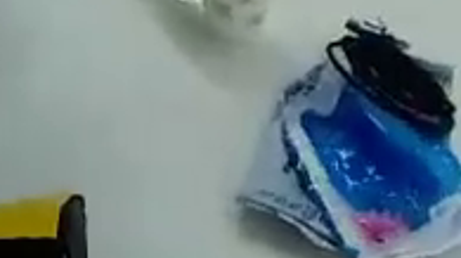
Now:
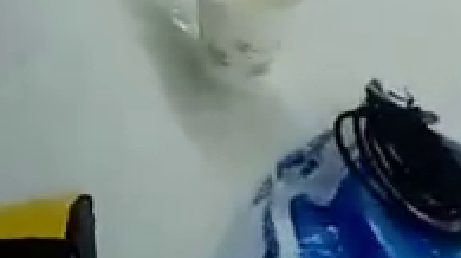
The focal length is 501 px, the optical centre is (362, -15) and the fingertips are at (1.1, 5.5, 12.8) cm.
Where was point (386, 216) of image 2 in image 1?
[383, 111]
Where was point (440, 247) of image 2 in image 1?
[427, 133]
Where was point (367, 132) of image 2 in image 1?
[355, 54]
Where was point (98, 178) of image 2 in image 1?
[137, 122]
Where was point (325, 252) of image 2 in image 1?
[336, 149]
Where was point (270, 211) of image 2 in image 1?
[286, 127]
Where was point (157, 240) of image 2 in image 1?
[197, 164]
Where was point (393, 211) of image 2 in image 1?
[387, 108]
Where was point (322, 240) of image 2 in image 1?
[332, 141]
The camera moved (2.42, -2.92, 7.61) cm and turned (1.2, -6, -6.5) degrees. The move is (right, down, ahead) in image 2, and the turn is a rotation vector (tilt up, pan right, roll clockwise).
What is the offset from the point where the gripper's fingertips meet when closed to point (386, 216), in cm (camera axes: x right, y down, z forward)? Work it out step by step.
Match in image 1: (383, 111)
Lens distortion: too large to triangulate
Depth ~ 24.5 cm
Right of the camera ~ 1.3 cm
Down from the camera ~ 12.2 cm
Offset = (right, down, depth) - fingertips = (1.3, 12.2, 24.5) - (1.1, 5.5, 12.8) = (0.2, 6.7, 11.7) cm
Between the fingers? no
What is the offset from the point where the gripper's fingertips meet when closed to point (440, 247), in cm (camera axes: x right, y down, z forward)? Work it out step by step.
Match in image 1: (427, 133)
Lens distortion: too large to triangulate
Depth ~ 24.5 cm
Right of the camera ~ 4.3 cm
Down from the camera ~ 14.3 cm
Offset = (right, down, depth) - fingertips = (4.3, 14.3, 24.5) - (1.1, 5.5, 12.8) = (3.2, 8.8, 11.7) cm
Between the fingers? no
